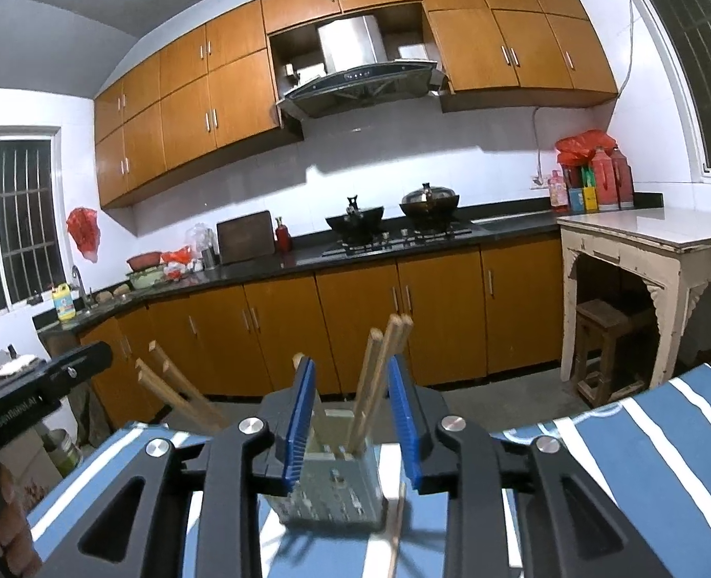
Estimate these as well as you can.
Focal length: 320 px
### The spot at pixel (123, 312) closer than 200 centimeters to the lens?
Yes.

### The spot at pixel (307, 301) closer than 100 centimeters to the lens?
No.

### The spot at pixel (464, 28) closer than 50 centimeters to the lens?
No.

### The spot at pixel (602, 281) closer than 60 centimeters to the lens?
No.

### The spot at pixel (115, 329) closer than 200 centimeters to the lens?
Yes.

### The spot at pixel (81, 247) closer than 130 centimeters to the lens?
No.

